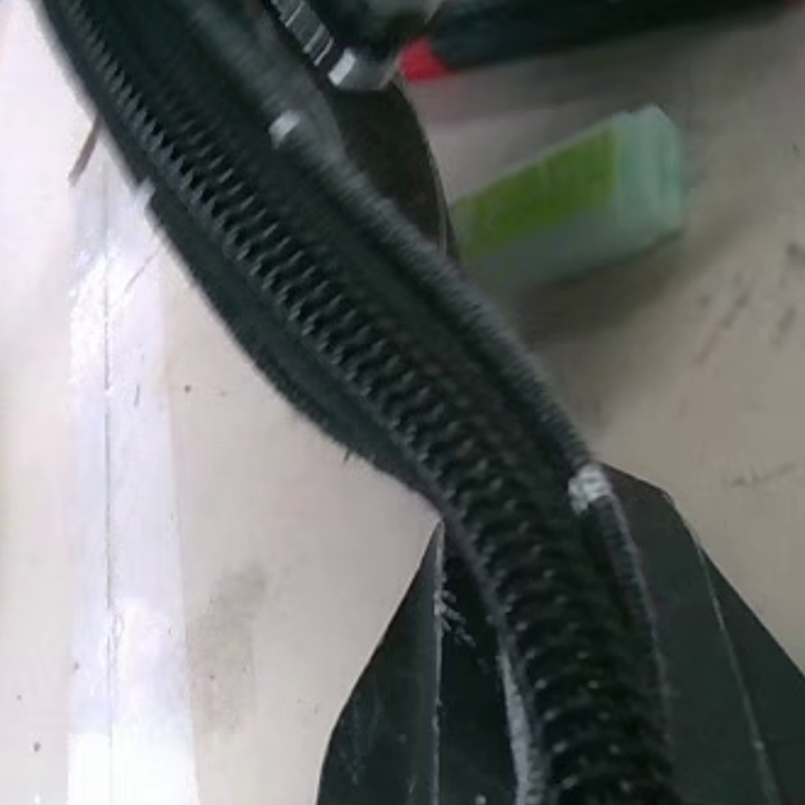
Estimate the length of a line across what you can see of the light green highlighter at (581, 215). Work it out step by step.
True span ≈ 2.1 cm
Edges: (546, 149), (606, 261)
Span in the image = √((606 − 546)² + (261 − 149)²) = 127 px
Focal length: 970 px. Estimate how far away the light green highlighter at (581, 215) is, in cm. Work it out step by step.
Distance from the camera = focal length × true span / span in the image = 970 × 2.1 / 127 = 16.0 cm
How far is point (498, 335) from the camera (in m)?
0.07
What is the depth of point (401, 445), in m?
0.06
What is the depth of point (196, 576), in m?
0.22
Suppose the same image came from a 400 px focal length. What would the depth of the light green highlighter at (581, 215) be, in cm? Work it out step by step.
Distance from the camera = focal length × true span / span in the image = 400 × 2.1 / 127 = 6.6 cm
